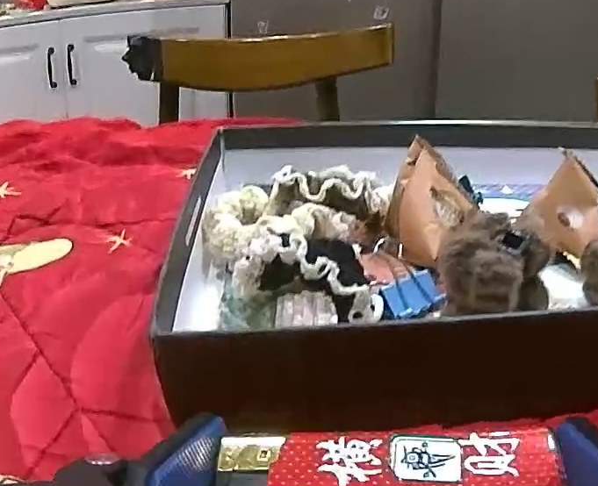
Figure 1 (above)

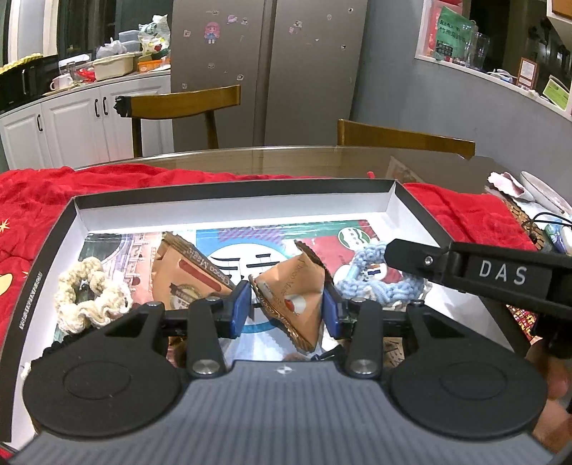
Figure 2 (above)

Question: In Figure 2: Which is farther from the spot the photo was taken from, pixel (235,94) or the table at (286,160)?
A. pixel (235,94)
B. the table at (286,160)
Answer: A.

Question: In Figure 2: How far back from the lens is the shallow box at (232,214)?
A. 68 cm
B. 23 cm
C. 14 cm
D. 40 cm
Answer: B.

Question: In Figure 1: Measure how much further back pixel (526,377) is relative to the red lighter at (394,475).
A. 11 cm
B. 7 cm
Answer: B.

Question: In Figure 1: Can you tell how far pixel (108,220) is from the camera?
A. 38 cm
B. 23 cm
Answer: A.

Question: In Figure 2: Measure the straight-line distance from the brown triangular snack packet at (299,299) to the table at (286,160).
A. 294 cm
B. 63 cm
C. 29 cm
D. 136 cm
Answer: C.

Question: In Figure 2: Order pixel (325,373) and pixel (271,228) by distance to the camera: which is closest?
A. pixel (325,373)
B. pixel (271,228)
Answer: A.

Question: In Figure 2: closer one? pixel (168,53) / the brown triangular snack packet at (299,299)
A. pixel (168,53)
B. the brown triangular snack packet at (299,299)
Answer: B.

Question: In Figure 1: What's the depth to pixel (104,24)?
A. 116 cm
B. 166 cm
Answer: B.

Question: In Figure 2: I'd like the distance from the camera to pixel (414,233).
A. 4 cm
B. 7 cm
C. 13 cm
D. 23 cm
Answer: D.

